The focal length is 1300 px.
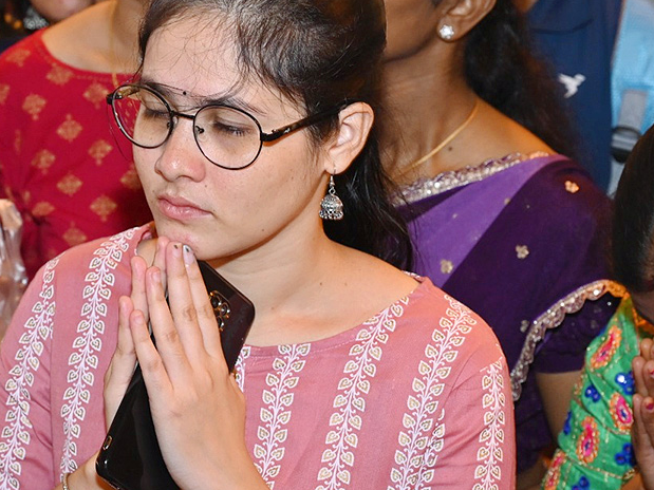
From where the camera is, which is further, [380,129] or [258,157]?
[380,129]

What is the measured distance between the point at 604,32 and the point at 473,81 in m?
0.65

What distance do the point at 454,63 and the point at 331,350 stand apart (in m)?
0.85

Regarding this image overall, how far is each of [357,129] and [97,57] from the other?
1059 mm

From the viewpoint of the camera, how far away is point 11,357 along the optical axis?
1.34 m

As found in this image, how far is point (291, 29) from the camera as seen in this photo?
1.22 metres

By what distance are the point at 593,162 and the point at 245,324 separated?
1.44 meters

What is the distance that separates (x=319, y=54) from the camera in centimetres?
124

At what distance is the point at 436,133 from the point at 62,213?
2.07ft

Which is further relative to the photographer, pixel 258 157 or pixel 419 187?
pixel 419 187

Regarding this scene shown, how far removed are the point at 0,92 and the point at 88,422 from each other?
3.66 ft

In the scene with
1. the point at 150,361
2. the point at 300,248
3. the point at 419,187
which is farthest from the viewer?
the point at 419,187

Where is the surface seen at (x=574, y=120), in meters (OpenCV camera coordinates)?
(0.42, -0.21, 2.30)

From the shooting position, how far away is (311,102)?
124 cm

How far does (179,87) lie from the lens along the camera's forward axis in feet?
3.92

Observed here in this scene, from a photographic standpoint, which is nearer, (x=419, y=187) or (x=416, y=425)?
(x=416, y=425)

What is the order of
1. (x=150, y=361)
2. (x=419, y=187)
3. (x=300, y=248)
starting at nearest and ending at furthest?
(x=150, y=361) < (x=300, y=248) < (x=419, y=187)

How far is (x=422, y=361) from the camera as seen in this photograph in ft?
4.25

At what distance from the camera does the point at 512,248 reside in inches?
74.1

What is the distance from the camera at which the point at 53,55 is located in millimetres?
2274

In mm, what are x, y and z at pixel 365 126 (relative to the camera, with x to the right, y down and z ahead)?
(37, -118, 1310)

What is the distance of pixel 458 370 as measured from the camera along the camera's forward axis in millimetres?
1294

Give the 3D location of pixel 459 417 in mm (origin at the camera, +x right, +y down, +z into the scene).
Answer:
(128, 168, 1278)
